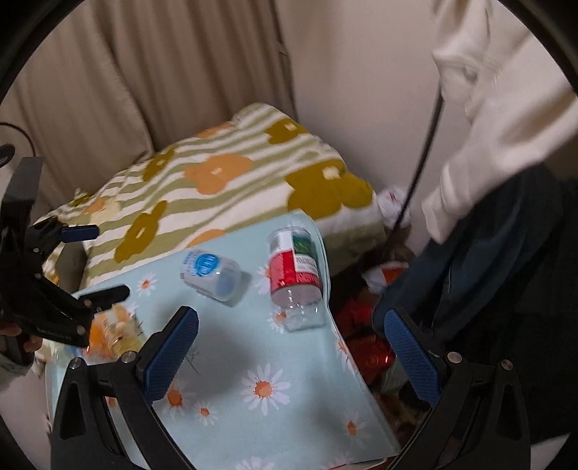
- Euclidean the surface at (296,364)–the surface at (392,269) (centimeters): 51
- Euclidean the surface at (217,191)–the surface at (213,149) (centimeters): 37
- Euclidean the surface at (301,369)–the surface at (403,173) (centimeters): 70
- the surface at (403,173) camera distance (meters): 0.67
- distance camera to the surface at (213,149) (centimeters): 101
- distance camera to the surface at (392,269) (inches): 25
